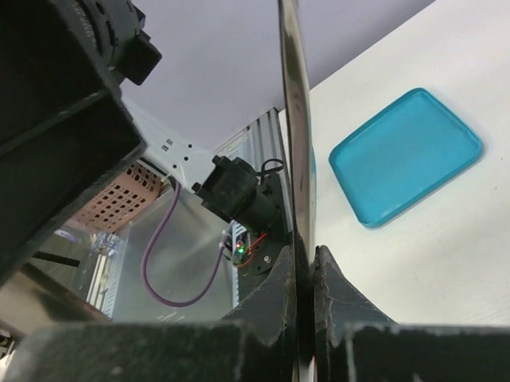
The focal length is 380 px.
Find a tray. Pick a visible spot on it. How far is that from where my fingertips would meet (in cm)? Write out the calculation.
Where the fingertips would meet: pixel (307, 252), depth ≈ 15.0 cm
Tray: pixel (413, 146), depth ≈ 54.3 cm
Ahead = object depth − fingertip depth = 54.3 − 15.0 = 39.3 cm
Right of the fingertips ≈ 14.7 cm
Down from the fingertips ≈ -10.6 cm
Total distance = √(ahead² + right² + down²) = √(39.3² + 14.7² + (-10.6)²) = 43.3 cm
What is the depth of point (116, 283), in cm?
84.8
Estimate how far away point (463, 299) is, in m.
0.394
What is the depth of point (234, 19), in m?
0.712
